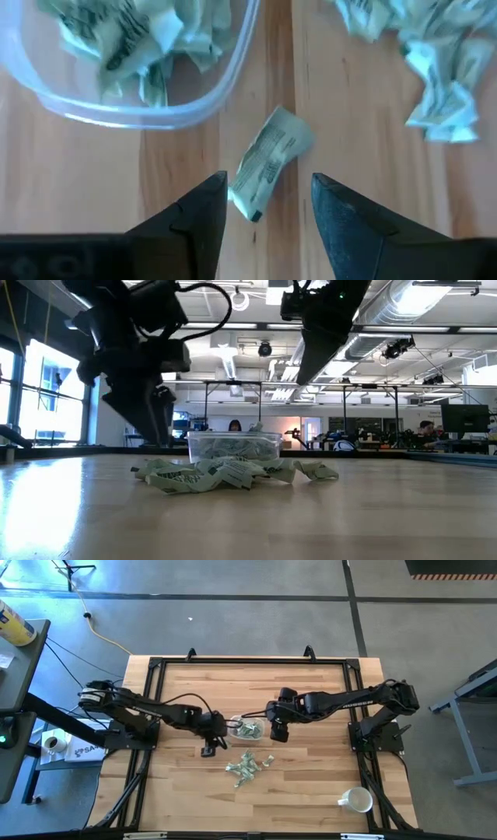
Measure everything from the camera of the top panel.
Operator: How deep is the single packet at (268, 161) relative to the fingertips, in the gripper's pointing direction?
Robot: roughly 2.7 centimeters
